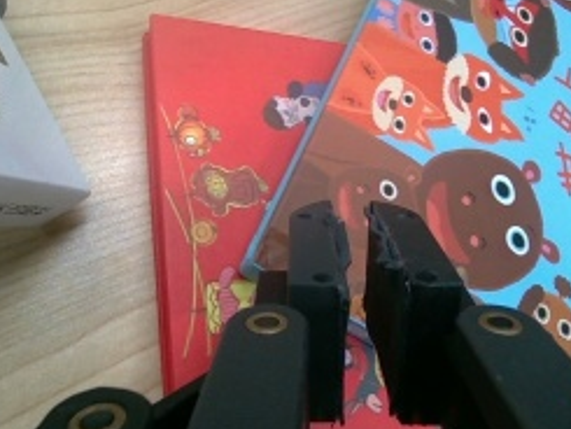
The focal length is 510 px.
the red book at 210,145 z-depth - 131 mm
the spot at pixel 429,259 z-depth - 81 mm
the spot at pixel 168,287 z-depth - 117 mm
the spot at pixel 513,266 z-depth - 143 mm
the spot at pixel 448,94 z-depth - 154 mm
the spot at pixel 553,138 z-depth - 169 mm
